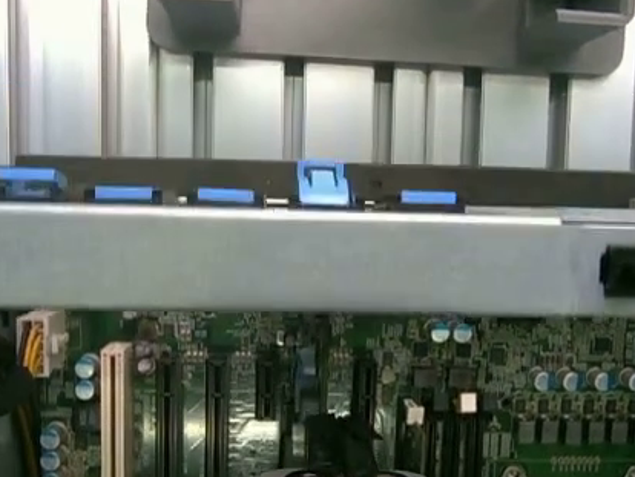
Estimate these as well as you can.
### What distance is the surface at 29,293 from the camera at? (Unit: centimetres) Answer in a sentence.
The surface at 29,293 has a depth from the camera of 9.7 centimetres.

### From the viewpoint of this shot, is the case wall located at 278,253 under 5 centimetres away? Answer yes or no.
No.

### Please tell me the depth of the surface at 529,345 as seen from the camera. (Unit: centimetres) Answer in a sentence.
The surface at 529,345 lies at roughly 26.0 centimetres from the camera.

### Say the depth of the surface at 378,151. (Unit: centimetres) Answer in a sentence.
The surface at 378,151 sits 27.1 centimetres from the camera.

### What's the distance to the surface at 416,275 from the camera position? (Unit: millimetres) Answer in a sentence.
The camera sees the surface at 416,275 at a depth of 101 millimetres.

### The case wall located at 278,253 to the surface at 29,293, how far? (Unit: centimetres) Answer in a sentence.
Measured in 3D, the distance from the case wall located at 278,253 to the surface at 29,293 is 4.1 centimetres.

